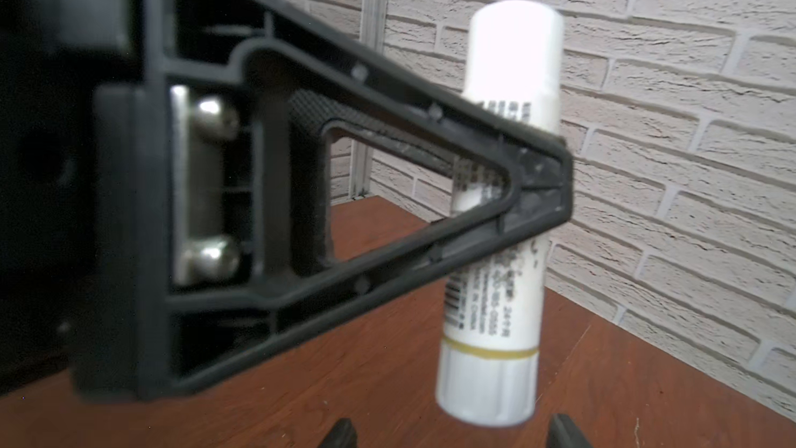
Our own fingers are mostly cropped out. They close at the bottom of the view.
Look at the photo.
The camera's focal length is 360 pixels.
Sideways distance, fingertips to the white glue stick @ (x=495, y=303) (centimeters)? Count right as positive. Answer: 1.1
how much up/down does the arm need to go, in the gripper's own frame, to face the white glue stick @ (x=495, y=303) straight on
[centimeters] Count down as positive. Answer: -3.7
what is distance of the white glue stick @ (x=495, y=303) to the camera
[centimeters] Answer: 8.1
